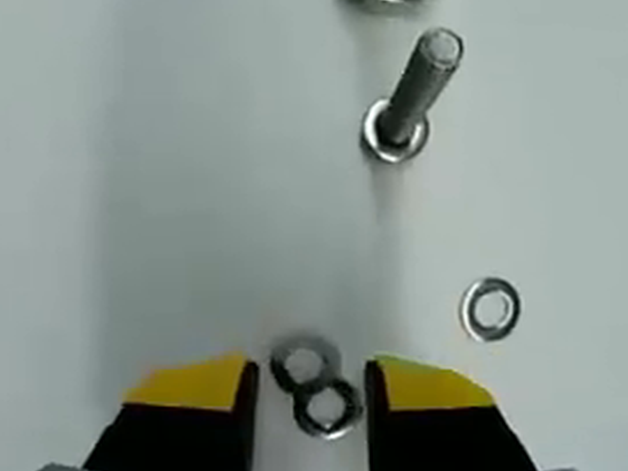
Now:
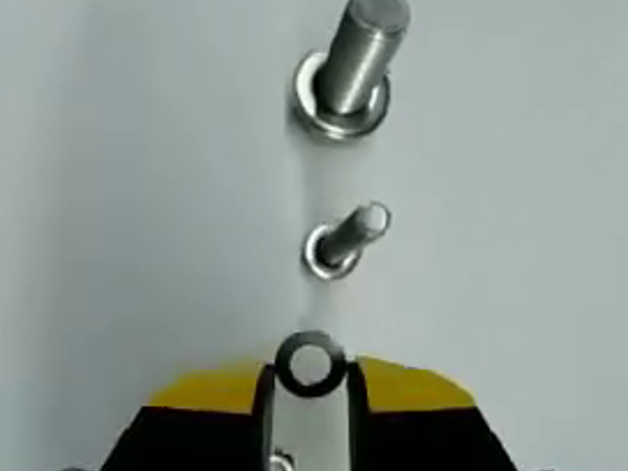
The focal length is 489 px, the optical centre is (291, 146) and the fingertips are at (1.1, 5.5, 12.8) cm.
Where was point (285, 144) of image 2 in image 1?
[332, 17]
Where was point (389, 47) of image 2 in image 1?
out of view
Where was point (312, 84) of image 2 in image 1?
out of view
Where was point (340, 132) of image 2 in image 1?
out of view
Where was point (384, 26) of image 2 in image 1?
out of view
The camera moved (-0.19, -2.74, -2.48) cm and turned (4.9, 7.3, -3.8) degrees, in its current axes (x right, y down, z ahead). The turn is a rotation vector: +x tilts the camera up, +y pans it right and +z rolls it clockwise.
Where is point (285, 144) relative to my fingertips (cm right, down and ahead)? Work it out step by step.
Match in image 1: (332, 17)
Lens distortion: small
Without the rotation = (332, 17) rotated by (-4.9, -7.3, 3.8) degrees = (276, 62)
Shift in y = 62 - 144 = -82 px
Pixels from centre = 62 - 146 = -84 px
Depth = (focal length · move down - pixels from centre · move ahead) / shift = (489 · (-2.74) - (-84) · (-2.48)) / (-82) = (-1339.86 - 208.32) / (-82) = -1548.18 / (-82) = 18.9 cm
Right of the camera = (x - centre x) · depth / focal length = (285 - 291) · 18.9 / 489 = -0.2 cm
Down from the camera = (y - centre y) · depth / focal length = (144 - 146) · 18.9 / 489 = -0.1 cm
From the fingertips = (right, down, depth) - fingertips = (-0.2, -0.1, 18.9) - (1.1, 5.5, 12.8) = (-1.3, -5.6, 6.1) cm
Would the fingertips close on that exact spot? no
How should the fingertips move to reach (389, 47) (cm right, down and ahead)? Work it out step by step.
Match in image 1: out of view, so can't triangulate
Estimated depth ≈ 14.2 cm
Right of the camera = (x - centre x) · depth / focal length = (389 - 291) · 14.2 / 489 = 2.8 cm
Down from the camera = (y - centre y) · depth / focal length = (47 - 146) · 14.2 / 489 = -2.9 cm
From the fingertips = (right, down, depth) - fingertips = (2.8, -2.9, 14.2) - (1.1, 5.5, 12.8) = (1.7, -8.4, 1.4) cm
Would the fingertips close on that exact spot? no
